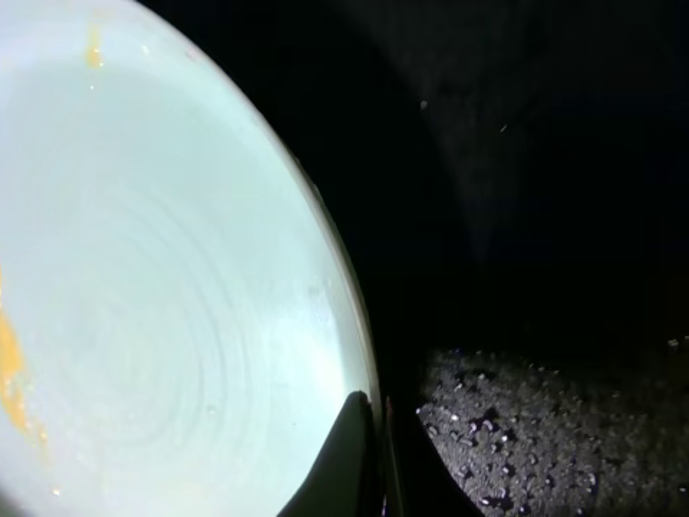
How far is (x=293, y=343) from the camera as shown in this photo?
0.348ft

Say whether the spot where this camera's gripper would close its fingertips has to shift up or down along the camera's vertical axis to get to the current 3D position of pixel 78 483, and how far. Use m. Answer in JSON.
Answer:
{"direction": "down", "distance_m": 0.029}

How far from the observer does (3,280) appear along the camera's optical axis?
5.35 inches

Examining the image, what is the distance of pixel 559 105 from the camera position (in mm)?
97

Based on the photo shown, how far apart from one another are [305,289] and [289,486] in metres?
0.05

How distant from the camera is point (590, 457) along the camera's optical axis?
0.11 metres

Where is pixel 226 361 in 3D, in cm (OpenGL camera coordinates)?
(-2.8, -2.4, -11.2)

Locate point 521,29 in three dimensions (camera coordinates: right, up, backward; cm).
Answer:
(3.8, 4.9, -9.8)

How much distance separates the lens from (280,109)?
11.8 cm

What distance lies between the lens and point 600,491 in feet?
0.35

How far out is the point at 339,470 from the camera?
63mm

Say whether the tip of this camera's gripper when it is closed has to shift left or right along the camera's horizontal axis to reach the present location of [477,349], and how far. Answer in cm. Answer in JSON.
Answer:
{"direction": "right", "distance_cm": 2.8}

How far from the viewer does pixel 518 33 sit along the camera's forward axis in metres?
0.10

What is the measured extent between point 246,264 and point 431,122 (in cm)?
5.4

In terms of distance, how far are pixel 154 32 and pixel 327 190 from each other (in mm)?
54

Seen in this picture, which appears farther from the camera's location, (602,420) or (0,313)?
(0,313)

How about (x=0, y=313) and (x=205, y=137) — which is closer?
(x=205, y=137)

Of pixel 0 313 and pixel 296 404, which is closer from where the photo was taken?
pixel 296 404

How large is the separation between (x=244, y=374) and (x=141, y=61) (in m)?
0.08

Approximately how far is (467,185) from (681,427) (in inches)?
2.79

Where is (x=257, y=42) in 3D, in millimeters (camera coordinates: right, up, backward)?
(-22, 55, -118)

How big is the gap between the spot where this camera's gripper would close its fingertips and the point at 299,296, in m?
0.03

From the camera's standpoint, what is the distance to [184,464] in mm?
120

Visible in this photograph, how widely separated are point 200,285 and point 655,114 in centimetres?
10.5

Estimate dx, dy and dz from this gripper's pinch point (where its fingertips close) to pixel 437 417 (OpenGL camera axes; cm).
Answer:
(1.9, -0.5, -2.2)
